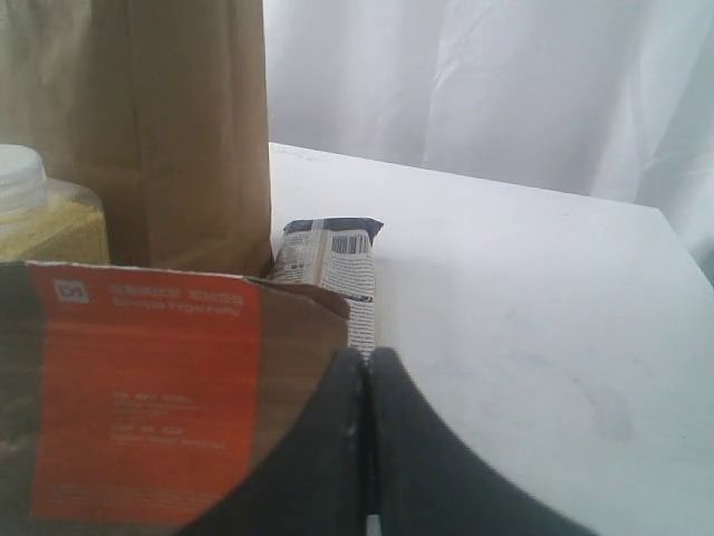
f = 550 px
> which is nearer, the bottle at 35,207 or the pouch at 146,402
the pouch
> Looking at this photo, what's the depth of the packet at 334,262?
0.457 m
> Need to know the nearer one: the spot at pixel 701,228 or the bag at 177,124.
the bag at 177,124
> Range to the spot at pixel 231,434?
0.171 m
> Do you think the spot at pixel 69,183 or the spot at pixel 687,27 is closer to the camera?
the spot at pixel 69,183
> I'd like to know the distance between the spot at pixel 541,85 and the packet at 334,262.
0.478 m
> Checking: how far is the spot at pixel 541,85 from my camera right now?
0.769 m
